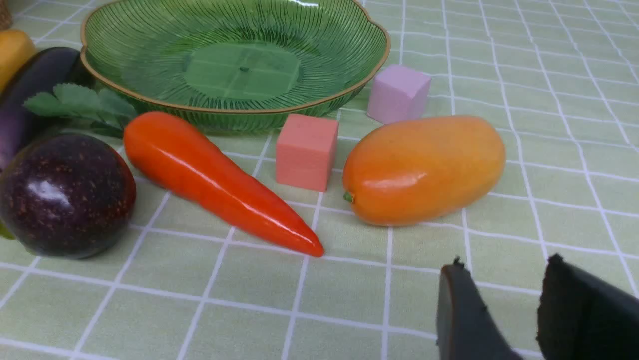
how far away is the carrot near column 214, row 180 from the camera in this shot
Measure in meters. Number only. 0.262
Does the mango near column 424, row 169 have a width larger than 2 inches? Yes.
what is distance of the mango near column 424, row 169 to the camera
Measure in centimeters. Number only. 25.1
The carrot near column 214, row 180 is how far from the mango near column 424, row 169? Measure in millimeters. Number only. 120
